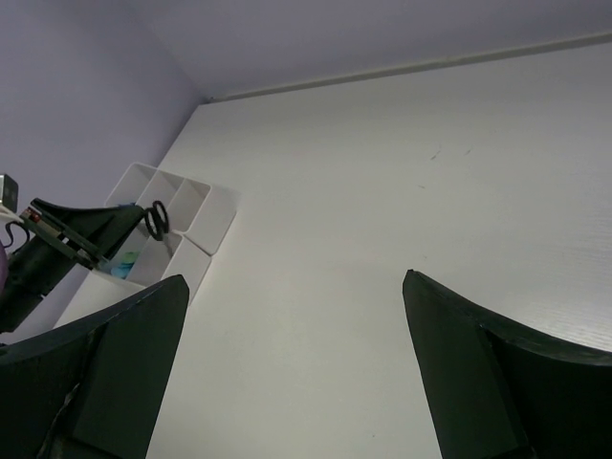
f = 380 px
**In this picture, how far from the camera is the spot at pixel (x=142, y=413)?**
10.9 cm

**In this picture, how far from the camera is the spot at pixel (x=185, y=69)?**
93.6 cm

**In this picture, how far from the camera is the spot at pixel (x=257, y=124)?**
77.9 cm

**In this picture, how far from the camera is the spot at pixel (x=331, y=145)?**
63.5 cm

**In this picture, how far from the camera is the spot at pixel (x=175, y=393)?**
51.0 cm

